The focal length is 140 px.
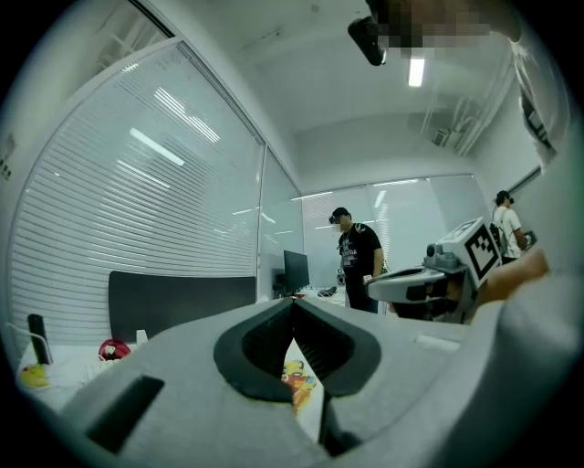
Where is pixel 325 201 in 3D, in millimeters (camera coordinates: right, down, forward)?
(597, -547, 2416)

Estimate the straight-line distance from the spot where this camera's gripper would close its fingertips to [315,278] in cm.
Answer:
219.9

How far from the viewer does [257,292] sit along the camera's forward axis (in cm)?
97.6

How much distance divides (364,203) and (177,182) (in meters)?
2.42

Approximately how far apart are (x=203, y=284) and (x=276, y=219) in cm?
101.2

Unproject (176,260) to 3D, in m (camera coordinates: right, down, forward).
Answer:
(-0.497, 0.125, 0.484)

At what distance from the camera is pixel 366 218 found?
209.9cm

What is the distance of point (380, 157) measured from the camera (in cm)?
214.1

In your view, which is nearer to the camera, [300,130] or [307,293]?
[307,293]

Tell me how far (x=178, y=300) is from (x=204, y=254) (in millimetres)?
258

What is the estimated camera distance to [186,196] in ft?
1.84

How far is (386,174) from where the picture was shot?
2.07 m

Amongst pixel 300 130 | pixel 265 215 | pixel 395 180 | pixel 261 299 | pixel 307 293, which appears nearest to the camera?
pixel 261 299

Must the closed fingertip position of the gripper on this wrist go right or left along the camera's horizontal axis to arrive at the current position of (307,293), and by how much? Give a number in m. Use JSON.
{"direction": "right", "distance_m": 0.170}

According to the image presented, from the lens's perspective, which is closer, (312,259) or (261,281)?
(261,281)

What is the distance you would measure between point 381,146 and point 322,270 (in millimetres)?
2609

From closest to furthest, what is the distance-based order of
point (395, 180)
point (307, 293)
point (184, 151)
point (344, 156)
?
1. point (184, 151)
2. point (307, 293)
3. point (395, 180)
4. point (344, 156)

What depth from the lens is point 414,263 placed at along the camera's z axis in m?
1.69

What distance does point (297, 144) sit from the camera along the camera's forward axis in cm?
282.2

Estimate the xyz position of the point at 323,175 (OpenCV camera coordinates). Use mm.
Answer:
(593, -1079, 2471)

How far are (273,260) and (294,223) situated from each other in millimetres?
841

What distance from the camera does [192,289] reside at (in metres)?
0.50

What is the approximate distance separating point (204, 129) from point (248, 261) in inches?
36.73

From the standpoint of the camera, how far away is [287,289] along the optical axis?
1.12 m

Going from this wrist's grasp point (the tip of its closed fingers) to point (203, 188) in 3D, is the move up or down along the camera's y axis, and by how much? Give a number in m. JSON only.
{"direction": "up", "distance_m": 0.290}

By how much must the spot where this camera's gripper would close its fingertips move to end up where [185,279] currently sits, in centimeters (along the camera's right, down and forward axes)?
(-45.6, 14.6, 36.8)

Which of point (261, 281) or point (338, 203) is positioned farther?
point (338, 203)
